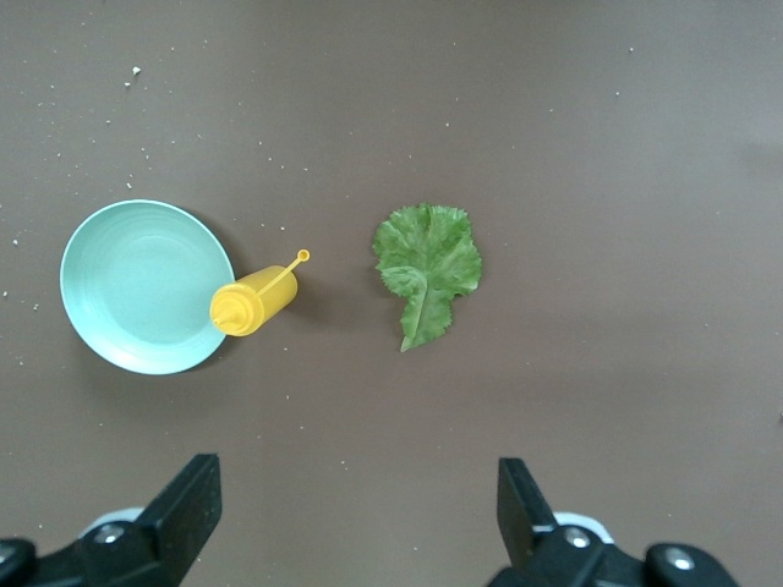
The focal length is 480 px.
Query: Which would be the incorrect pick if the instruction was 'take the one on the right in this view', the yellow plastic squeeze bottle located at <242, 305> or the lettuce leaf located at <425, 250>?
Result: The yellow plastic squeeze bottle.
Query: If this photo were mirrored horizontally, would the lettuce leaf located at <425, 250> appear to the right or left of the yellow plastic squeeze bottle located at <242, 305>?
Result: Left.
